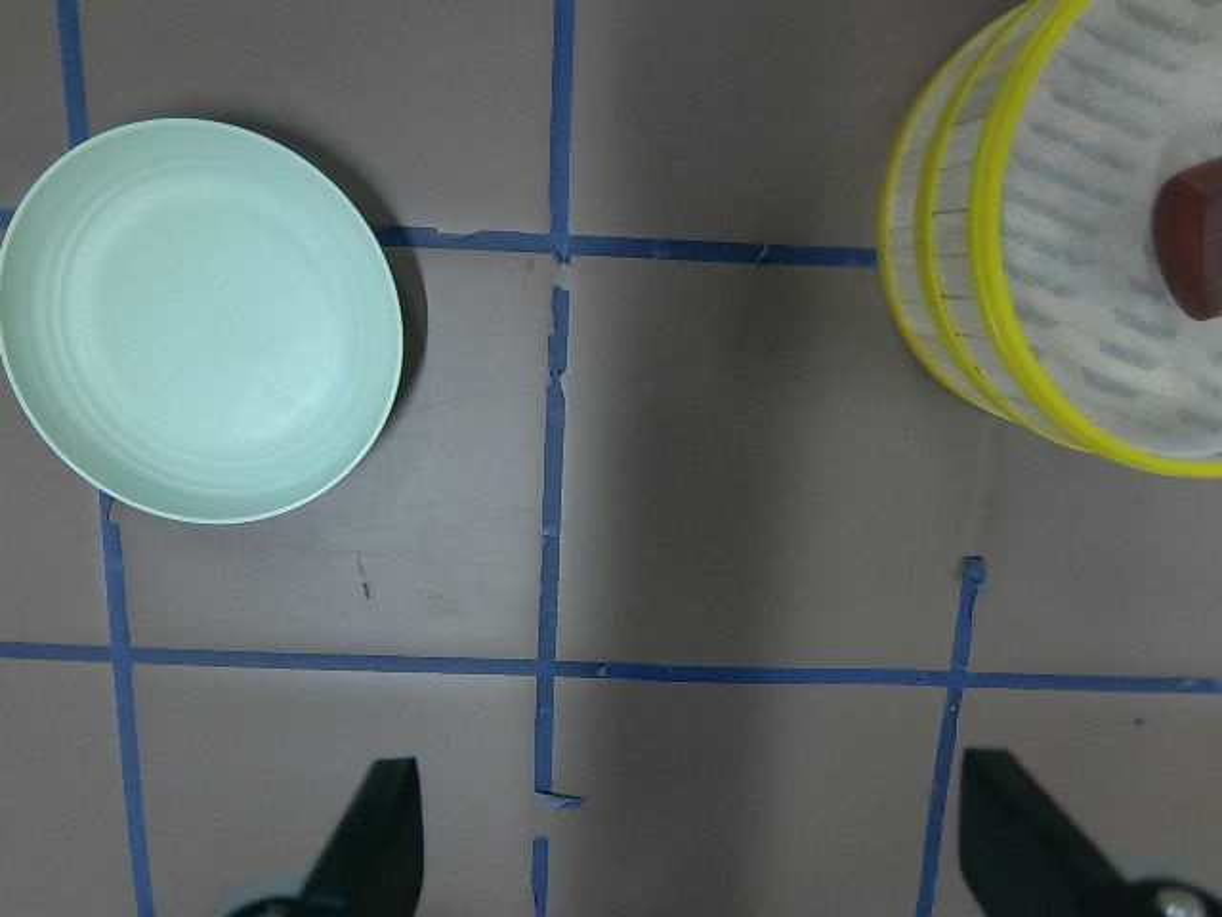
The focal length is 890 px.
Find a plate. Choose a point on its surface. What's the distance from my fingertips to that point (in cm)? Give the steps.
Where the fingertips would meet: pixel (684, 779), depth ≈ 16.0 cm
Plate: pixel (201, 325), depth ≈ 46.0 cm
Forward = object depth - fingertip depth = 46.0 - 16.0 = 30.0 cm
Right of the fingertips ≈ -22.8 cm
Down from the fingertips ≈ -12.8 cm
Straight-line distance = √(forward² + right² + down²) = √(30.0² + (-22.8)² + (-12.8)²) = 39.8 cm
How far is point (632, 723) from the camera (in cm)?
52.6
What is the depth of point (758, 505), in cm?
49.6
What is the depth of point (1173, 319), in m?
0.39
